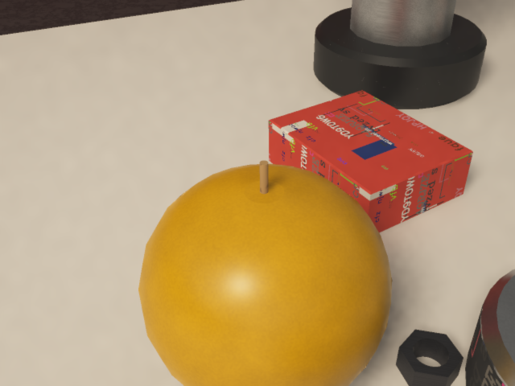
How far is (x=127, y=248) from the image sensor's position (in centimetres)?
26.8

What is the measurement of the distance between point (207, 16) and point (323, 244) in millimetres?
418

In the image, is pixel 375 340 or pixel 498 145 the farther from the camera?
pixel 498 145

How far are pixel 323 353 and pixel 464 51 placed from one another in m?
0.271

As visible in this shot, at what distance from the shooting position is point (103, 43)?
48.2cm

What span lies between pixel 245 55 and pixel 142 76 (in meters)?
0.084

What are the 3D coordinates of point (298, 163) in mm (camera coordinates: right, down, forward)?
(22, -15, 298)

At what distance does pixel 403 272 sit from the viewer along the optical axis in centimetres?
25.2

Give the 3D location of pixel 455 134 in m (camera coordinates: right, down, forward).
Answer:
(0.120, -0.035, 0.349)

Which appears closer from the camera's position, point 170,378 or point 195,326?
point 195,326

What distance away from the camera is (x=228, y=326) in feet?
0.504

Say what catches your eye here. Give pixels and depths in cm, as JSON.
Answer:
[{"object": "nut", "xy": [430, 350], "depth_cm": 21.2}]

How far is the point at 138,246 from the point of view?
0.881ft

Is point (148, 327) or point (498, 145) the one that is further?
point (498, 145)

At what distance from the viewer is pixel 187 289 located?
158 millimetres

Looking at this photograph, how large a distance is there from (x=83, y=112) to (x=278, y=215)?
25.5 cm

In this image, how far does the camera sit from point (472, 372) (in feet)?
0.628

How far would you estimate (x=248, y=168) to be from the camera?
18.6 centimetres
